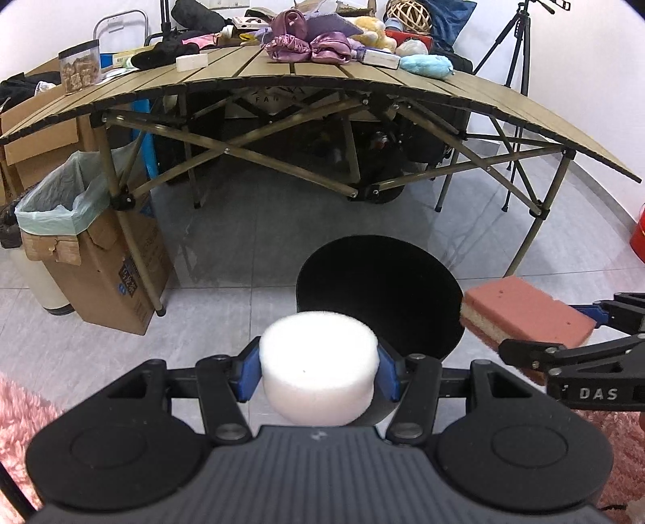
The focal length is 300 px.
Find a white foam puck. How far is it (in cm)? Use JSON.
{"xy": [318, 362], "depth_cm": 11.4}
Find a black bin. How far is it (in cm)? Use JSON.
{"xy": [379, 290], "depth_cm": 48.9}
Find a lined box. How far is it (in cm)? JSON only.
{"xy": [81, 241], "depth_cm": 36.9}
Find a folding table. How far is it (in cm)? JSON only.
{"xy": [322, 81], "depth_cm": 25.6}
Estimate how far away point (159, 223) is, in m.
0.85
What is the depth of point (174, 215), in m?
0.88
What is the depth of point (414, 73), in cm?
38.5
